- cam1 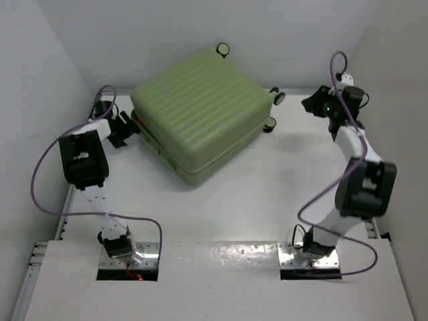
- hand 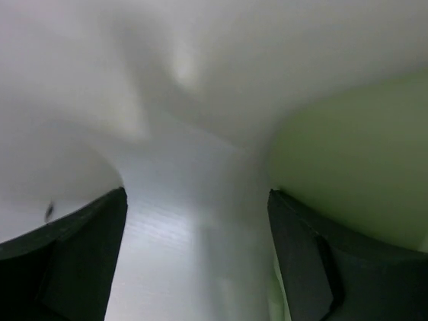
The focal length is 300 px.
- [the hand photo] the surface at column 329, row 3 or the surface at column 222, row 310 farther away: The surface at column 222, row 310.
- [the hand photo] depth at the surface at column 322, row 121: 14.4 cm.
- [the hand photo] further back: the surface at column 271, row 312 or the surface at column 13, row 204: The surface at column 271, row 312.
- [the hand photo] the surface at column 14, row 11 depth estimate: 10.3 cm.
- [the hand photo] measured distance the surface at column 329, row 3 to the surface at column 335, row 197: 9.9 cm.
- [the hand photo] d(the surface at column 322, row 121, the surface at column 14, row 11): 13.3 cm.
